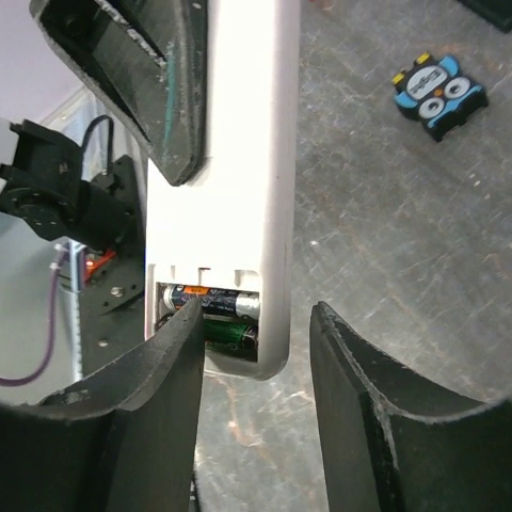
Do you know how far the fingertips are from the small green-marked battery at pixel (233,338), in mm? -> 14
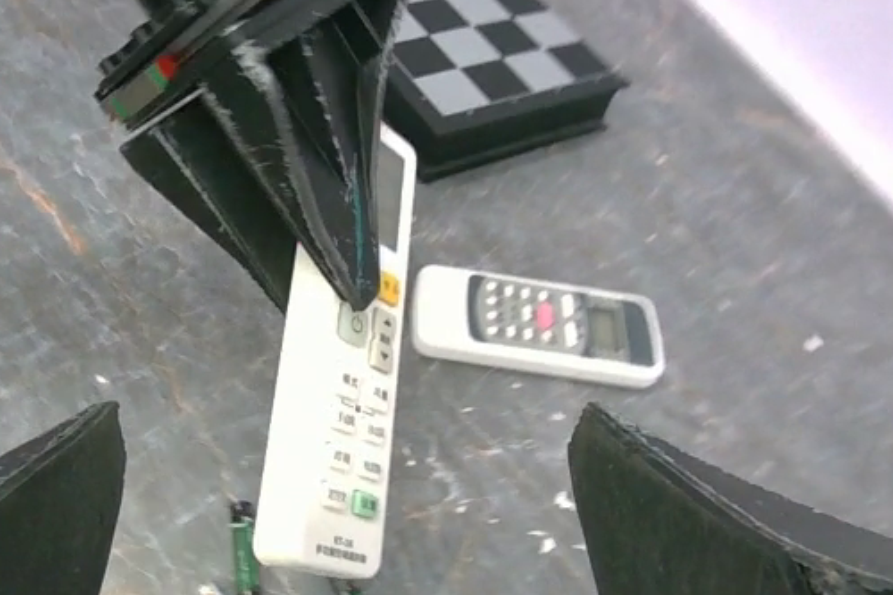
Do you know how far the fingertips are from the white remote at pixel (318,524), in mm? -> 70
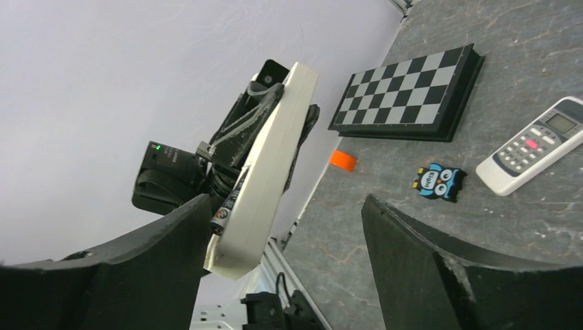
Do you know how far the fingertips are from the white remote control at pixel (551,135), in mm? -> 366
